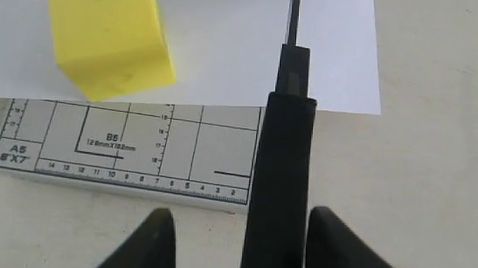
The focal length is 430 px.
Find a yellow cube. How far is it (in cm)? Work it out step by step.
Location: (111, 51)
Endpoints: (54, 44), (161, 19)
Size in pixels = sqrt((161 - 54)**2 + (44 - 19)**2) = 110 px
Physical size ~ 6.2 cm
Depth = focal length * physical size / size in pixels = 430 * 6.2 / 110 = 24.2 cm
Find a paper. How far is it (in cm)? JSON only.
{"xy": [225, 23], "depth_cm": 32.4}
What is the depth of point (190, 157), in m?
0.288
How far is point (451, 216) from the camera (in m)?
0.308
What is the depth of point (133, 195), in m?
0.304
